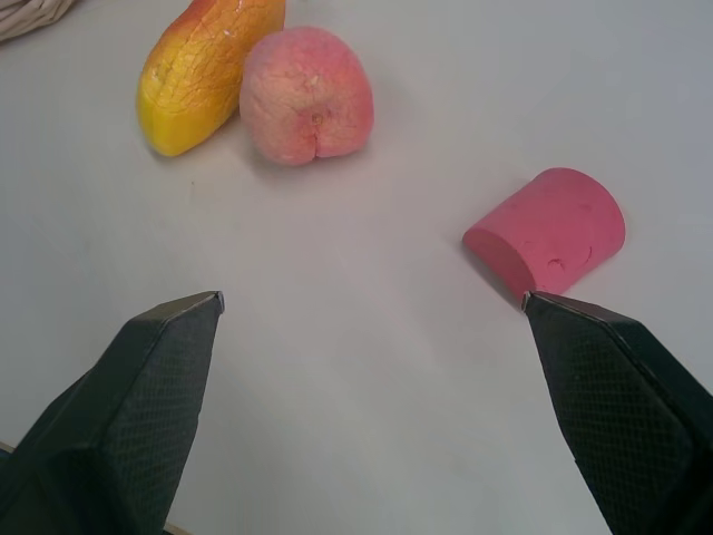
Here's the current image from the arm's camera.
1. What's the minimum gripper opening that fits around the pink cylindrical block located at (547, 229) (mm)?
58 mm
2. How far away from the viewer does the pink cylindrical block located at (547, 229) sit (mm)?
178 mm
